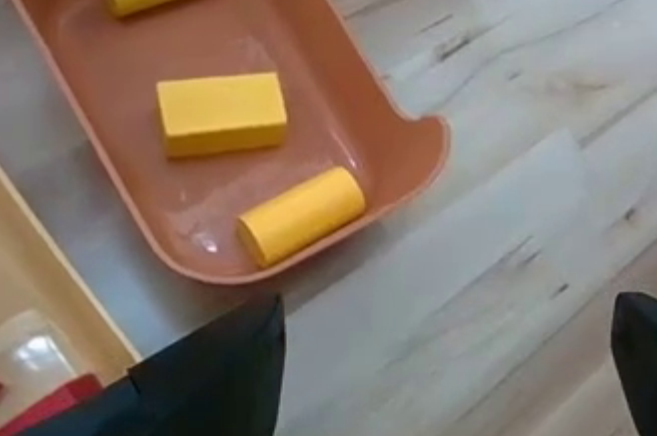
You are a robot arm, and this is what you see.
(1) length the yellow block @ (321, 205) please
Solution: 2.5 inches.
